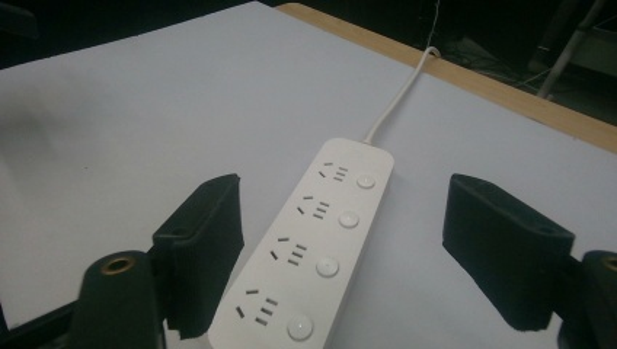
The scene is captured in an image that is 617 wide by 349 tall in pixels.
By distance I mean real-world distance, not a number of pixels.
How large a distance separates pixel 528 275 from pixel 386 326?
0.167 m

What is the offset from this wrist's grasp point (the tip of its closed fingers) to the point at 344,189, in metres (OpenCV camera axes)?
(0.020, 0.006, 0.144)

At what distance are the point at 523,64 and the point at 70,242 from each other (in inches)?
88.06

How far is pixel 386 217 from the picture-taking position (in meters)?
0.278

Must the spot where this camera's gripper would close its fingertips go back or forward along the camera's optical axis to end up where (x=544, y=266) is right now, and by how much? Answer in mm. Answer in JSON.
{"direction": "back", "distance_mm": 46}

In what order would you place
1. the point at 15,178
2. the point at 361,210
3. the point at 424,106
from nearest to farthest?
the point at 361,210 < the point at 15,178 < the point at 424,106

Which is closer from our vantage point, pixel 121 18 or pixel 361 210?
pixel 361 210

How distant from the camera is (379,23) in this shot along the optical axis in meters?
2.020

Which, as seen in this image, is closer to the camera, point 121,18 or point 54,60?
point 54,60

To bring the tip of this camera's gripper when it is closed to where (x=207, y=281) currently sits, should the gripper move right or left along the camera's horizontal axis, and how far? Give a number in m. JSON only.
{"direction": "left", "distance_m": 0.032}

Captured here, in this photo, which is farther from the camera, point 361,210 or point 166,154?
point 166,154

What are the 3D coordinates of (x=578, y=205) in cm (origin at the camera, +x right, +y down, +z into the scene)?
(25.2, 2.9, 29.2)

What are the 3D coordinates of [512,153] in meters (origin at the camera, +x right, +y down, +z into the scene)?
(0.222, -0.023, 0.340)

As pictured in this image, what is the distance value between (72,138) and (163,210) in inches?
6.40

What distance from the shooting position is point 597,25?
134.4 centimetres

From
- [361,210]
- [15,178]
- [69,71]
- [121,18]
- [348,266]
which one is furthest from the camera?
[121,18]

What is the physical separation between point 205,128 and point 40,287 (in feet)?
0.670

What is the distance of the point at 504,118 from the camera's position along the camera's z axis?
1.259ft

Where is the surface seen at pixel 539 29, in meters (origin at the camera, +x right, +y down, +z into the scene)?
(1.249, -0.781, 1.696)

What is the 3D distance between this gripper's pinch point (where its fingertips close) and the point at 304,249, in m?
0.116

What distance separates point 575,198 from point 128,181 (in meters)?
0.426

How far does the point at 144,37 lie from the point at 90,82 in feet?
0.490

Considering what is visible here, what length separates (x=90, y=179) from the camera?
30.3 centimetres

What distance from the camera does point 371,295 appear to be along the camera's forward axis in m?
0.229

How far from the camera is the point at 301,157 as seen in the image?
328 mm

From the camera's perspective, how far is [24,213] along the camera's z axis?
0.274 meters

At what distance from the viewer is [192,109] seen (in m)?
0.386
